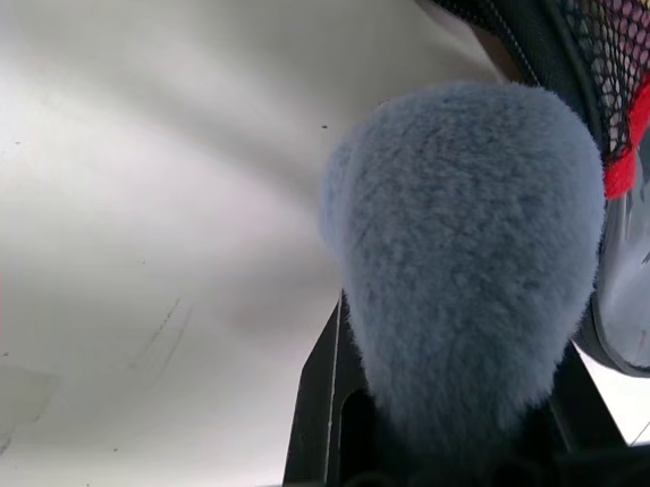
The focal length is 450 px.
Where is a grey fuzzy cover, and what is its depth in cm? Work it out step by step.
Location: (465, 202)
Edges: (430, 89), (526, 412)
Size in pixels = sqrt((526 - 430)**2 + (412 - 89)**2) = 337 px
Physical size ~ 4.6 cm
Depth = focal length * physical size / size in pixels = 450 * 4.6 / 337 = 6.1 cm
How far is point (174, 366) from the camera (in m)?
0.130
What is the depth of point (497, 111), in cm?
6.1
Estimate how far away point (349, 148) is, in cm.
6.6
